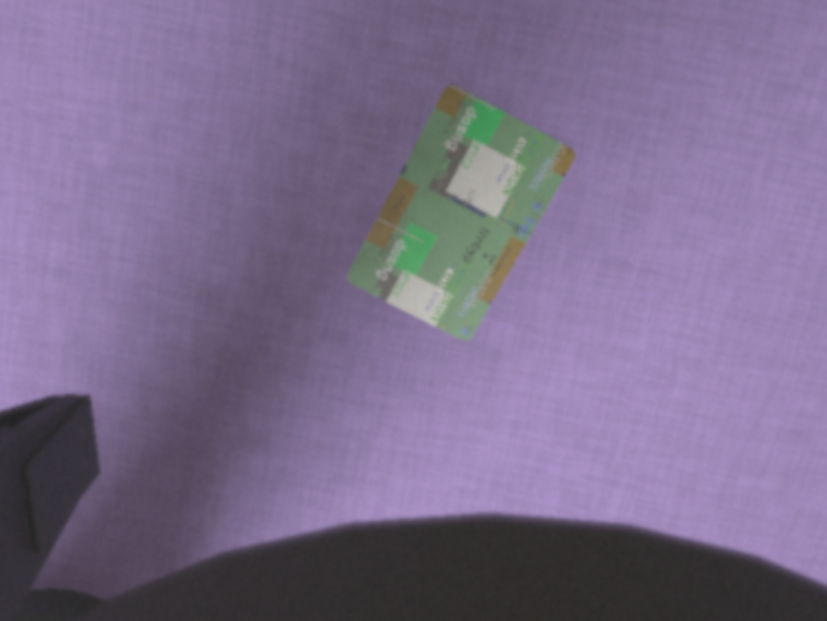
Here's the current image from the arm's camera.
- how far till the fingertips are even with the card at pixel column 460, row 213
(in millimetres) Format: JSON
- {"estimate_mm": 242}
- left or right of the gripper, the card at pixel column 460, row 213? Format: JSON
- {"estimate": "left"}
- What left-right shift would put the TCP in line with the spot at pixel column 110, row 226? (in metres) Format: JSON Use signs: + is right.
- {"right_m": -0.145}
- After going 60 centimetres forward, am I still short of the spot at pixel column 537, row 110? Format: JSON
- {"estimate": false}
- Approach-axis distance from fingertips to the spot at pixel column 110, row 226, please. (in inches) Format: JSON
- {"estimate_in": 9.7}
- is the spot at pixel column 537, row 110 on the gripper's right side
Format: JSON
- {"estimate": true}
